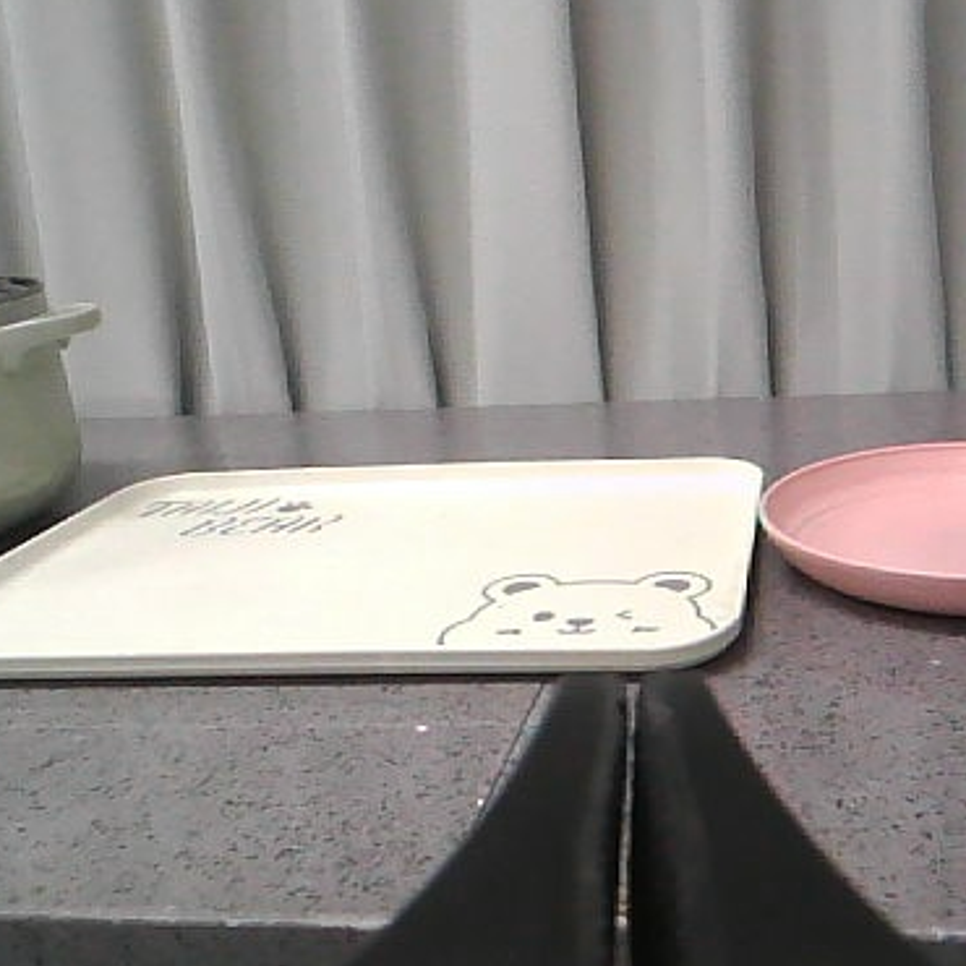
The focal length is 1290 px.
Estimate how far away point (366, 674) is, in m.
0.525
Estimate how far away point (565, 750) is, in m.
0.099
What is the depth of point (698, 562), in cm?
60.7
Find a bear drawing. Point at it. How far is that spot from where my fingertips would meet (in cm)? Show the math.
Where the fingertips would meet: pixel (632, 767), depth: about 12.0 cm
Bear drawing: pixel (539, 609), depth: about 56.8 cm
Ahead = object depth - fingertip depth = 56.8 - 12.0 = 44.8 cm
Right of the fingertips: about -4.1 cm
Down from the fingertips: about 4.2 cm
Distance = sqrt(ahead^2 + right^2 + down^2) = sqrt(44.8^2 + (-4.1)^2 + 4.2^2) = 45.2 cm
